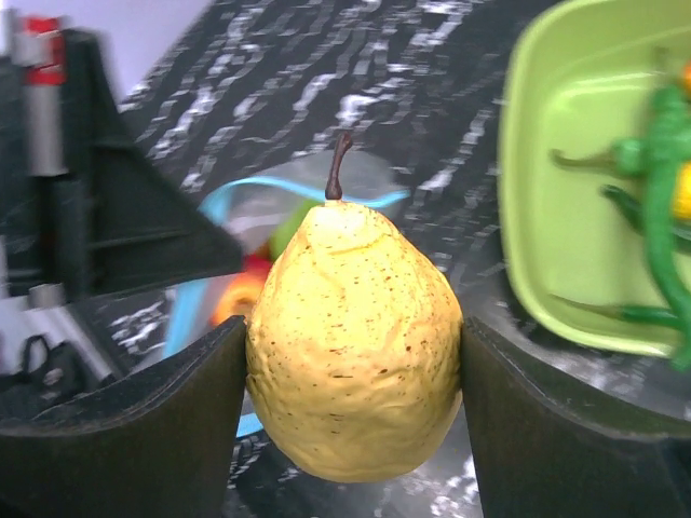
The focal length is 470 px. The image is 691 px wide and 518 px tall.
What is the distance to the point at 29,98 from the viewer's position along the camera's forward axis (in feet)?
0.49

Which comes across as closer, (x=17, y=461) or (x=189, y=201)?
(x=17, y=461)

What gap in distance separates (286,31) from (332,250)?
497 mm

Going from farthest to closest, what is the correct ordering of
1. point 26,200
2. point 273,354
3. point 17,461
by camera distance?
point 26,200 → point 273,354 → point 17,461

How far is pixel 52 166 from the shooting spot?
0.16 meters

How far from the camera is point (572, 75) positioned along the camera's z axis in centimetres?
41.4

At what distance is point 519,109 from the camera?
1.186ft

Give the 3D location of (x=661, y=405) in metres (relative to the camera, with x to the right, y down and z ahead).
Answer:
(0.245, 0.113, 0.351)

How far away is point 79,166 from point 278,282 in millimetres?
91

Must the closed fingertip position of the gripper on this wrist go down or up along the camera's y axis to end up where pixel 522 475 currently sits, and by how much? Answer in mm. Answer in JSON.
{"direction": "down", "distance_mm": 21}

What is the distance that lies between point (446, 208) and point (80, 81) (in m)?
0.33

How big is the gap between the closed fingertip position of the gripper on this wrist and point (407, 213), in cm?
31.2

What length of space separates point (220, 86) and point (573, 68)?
1.244 ft

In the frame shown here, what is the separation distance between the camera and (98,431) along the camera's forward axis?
0.06 m

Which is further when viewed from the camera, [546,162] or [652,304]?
[546,162]

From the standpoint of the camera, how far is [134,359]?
50.3cm

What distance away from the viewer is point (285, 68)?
532 millimetres

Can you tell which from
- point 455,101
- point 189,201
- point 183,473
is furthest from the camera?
point 455,101

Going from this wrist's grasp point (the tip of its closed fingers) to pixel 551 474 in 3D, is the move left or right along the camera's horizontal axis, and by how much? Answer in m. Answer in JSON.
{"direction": "right", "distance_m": 0.030}

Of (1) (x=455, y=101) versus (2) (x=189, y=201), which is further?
(1) (x=455, y=101)

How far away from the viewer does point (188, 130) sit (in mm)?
553

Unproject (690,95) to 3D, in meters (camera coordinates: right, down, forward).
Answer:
(0.278, -0.132, 0.366)

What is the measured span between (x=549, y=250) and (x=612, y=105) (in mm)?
146

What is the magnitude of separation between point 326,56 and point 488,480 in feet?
1.63

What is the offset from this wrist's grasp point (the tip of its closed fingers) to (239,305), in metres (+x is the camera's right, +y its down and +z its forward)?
(-0.059, 0.004, 0.101)

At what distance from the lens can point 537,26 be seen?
36.5cm

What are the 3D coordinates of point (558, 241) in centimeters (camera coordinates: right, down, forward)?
(18.4, -1.5, 39.8)
